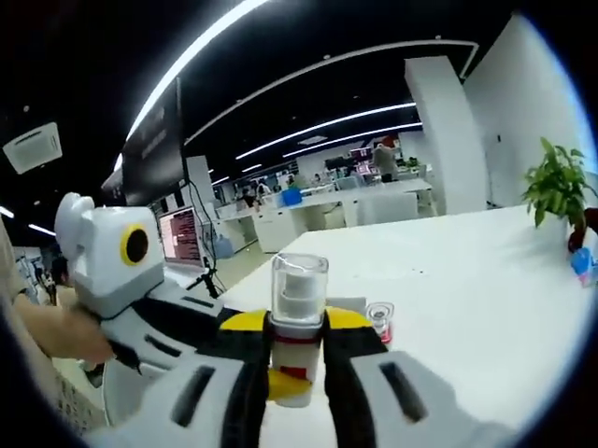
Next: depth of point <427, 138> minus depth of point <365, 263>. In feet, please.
Approx. 4.9 feet.
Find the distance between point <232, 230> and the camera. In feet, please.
Approx. 12.4 feet.
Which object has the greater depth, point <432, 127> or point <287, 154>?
Point <287, 154>.
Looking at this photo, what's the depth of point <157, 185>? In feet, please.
Approx. 1.7 feet.
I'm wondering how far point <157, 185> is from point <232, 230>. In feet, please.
Approx. 11.0 feet.
